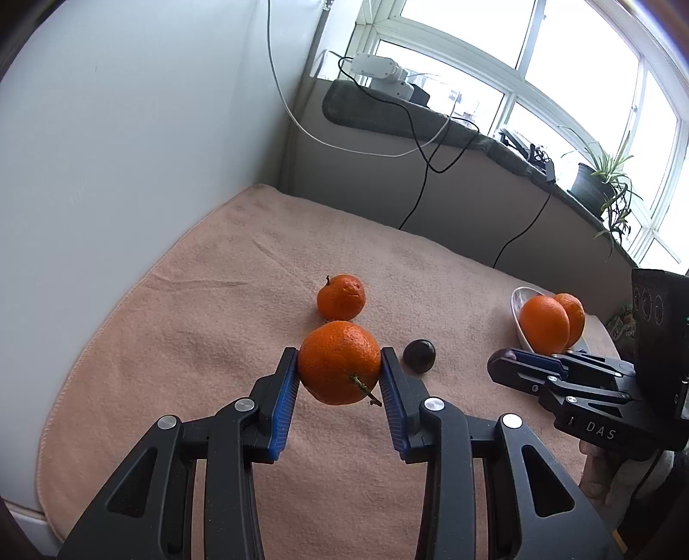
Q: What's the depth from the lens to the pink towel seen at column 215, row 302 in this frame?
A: That's 20.2 centimeters.
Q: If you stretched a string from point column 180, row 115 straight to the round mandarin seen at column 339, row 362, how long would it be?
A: That's roughly 21.7 centimeters.
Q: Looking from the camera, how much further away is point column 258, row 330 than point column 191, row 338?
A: Looks like 2.7 centimeters.
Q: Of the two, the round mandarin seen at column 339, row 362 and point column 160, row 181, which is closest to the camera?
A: Going with the round mandarin seen at column 339, row 362.
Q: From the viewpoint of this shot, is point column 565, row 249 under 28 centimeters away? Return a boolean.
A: false
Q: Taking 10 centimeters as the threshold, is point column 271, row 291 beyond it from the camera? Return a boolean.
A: true
